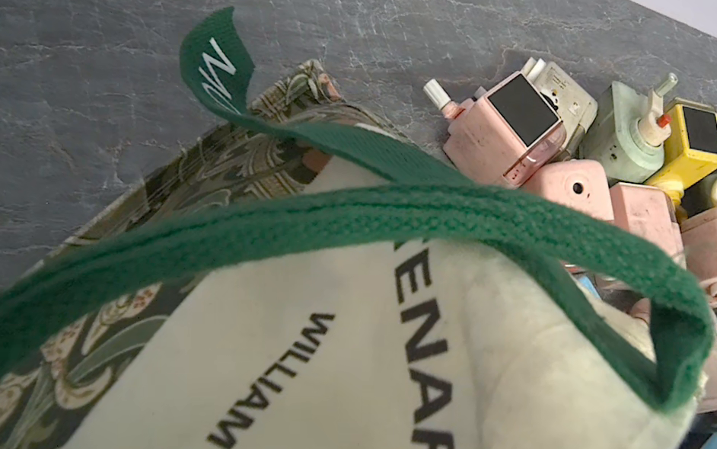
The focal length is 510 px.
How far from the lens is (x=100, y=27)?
382 millimetres

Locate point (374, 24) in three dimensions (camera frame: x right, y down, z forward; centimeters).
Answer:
(1.8, -16.0, 44.4)

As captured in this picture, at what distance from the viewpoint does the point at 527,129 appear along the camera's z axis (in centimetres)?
32.8

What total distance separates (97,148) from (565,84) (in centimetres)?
34.7

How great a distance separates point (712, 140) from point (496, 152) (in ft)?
0.733

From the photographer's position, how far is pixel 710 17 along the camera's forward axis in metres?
0.589

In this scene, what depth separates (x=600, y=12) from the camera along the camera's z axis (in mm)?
542

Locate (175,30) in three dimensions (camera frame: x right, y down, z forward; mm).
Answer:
(-119, -126, 395)

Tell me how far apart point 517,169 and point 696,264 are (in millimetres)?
188

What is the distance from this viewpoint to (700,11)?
58.4cm

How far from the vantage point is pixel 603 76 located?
50.8 cm

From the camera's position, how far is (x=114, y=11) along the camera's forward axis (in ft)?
1.273

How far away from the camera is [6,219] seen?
0.332 metres

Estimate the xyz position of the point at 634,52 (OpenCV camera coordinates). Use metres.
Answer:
(0.322, -0.190, 0.538)

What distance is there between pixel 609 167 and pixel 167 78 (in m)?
0.333

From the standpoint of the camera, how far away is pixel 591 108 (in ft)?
1.390
